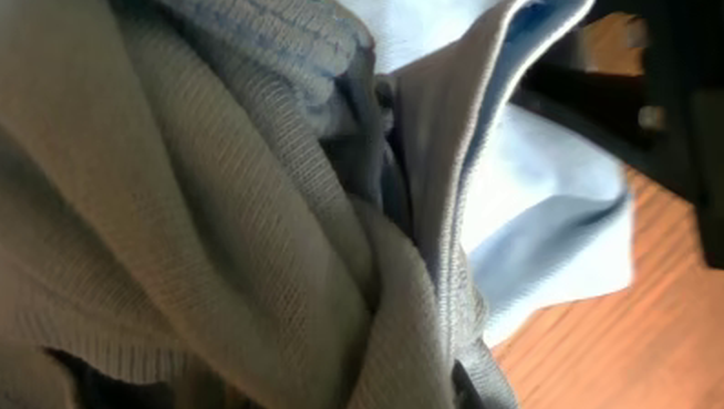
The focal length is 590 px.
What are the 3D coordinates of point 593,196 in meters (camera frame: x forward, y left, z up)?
(0.206, -0.083, 0.003)

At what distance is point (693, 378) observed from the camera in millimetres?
284

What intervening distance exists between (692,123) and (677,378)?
205 mm

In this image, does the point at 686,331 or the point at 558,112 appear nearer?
the point at 558,112

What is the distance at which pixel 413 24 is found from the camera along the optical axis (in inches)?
6.61

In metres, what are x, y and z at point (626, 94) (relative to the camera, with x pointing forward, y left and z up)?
(0.162, -0.075, 0.031)

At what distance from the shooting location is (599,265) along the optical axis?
21.3cm

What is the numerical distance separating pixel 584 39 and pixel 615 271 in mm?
87

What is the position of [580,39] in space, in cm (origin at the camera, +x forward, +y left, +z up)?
(18.8, -7.2, 5.4)

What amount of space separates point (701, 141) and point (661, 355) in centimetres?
18.5

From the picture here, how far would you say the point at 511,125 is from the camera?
0.634ft

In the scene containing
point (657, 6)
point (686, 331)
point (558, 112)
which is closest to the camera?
point (657, 6)

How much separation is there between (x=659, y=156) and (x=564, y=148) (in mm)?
59

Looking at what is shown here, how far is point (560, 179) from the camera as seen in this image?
20.4cm

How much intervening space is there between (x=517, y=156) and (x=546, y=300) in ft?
0.18

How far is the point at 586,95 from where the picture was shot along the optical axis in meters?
0.17

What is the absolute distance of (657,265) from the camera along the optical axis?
0.25 meters

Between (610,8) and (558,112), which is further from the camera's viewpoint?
(558,112)

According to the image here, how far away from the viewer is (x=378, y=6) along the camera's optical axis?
0.534 ft

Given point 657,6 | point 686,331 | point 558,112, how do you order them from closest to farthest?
1. point 657,6
2. point 558,112
3. point 686,331

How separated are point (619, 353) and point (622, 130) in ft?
0.48

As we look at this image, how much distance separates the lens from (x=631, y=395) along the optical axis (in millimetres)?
277
